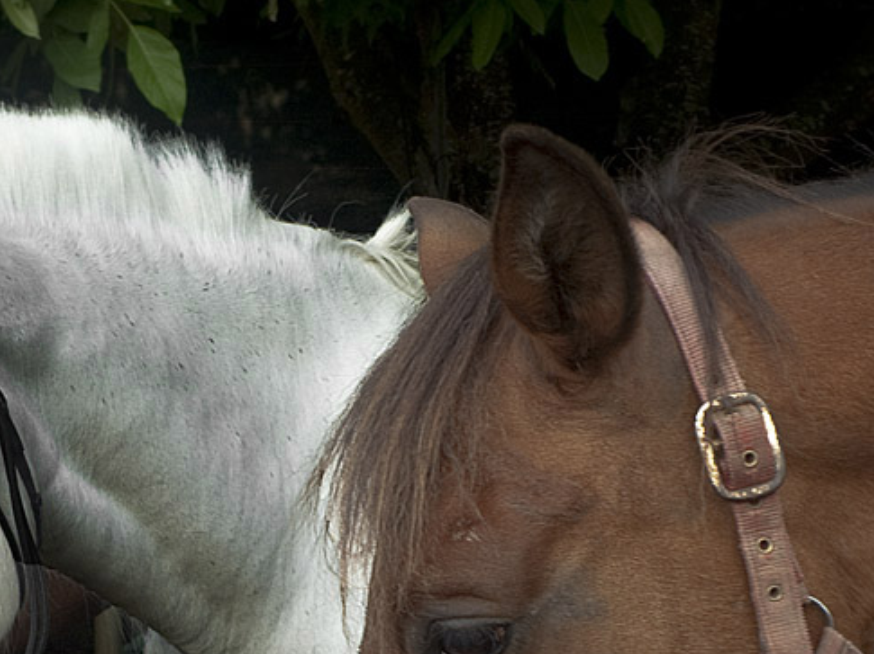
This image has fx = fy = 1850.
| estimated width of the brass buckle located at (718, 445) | 41 mm. |
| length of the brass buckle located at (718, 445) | 60 mm. |
